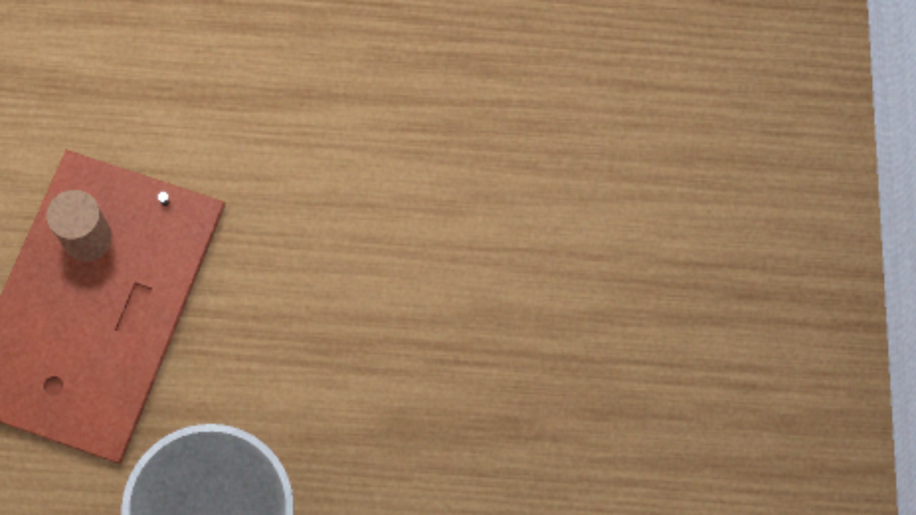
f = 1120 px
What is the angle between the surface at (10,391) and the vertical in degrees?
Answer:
90
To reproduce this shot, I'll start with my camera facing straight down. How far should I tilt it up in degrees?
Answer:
21
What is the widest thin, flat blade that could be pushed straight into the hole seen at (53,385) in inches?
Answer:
0.5
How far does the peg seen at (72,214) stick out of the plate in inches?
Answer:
1.6
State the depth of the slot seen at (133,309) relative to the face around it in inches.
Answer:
0.2
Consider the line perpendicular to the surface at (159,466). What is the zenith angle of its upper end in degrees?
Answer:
84
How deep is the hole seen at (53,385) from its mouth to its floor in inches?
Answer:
0.2
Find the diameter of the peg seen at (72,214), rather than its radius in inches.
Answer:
1.3
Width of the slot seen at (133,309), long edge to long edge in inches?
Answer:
0.5
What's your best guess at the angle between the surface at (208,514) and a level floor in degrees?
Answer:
0
